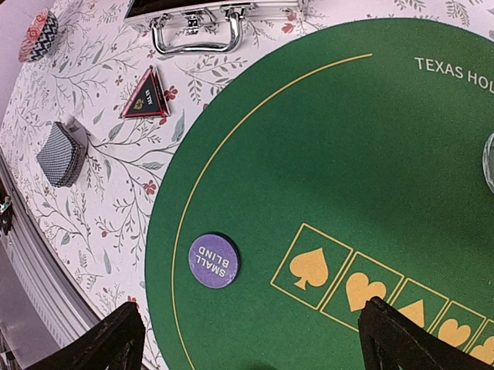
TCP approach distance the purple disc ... 0.10 m
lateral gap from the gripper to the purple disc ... 0.03 m to the left
